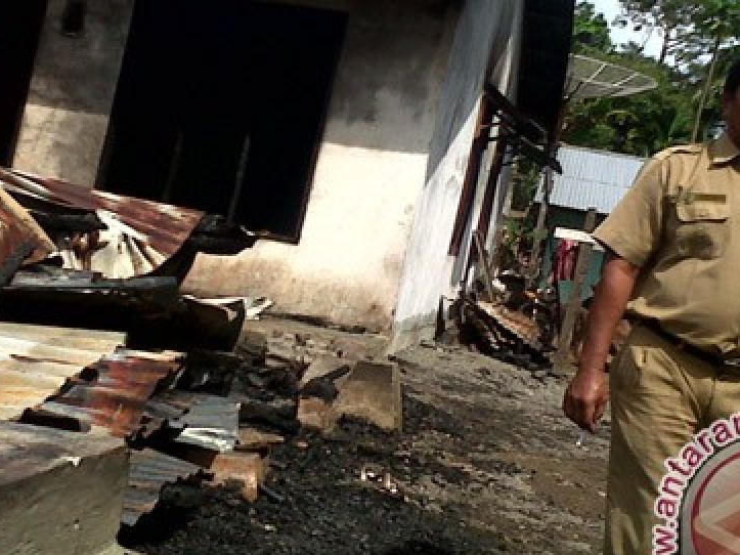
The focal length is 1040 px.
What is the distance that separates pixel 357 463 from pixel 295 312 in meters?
3.06

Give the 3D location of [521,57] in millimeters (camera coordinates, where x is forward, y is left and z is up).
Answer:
(14720, -2115, 3082)

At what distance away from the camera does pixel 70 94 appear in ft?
29.0

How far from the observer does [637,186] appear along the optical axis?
10.9 feet

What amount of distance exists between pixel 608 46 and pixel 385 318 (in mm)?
35938

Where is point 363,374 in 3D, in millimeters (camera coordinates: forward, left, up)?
(6621, 43, -608)

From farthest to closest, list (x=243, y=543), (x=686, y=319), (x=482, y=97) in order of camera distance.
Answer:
1. (x=482, y=97)
2. (x=243, y=543)
3. (x=686, y=319)

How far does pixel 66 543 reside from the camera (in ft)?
8.16

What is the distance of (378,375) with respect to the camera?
6.63m

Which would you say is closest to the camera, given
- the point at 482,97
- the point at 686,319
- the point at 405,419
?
the point at 686,319

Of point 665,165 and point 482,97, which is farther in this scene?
point 482,97

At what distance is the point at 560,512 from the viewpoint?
5536 millimetres

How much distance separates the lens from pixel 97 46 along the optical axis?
8.82 meters

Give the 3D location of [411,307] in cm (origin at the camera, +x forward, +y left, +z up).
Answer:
(963, -38, -27)

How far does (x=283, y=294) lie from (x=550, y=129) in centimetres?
957

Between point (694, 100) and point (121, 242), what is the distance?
97.1 feet

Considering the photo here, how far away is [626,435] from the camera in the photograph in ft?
10.5

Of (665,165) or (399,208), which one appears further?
(399,208)

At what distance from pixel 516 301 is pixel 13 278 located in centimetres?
1239

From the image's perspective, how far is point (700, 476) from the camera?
3.19 m

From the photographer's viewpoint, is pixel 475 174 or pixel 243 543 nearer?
pixel 243 543

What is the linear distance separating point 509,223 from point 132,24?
21.1 metres

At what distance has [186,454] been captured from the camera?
430 cm
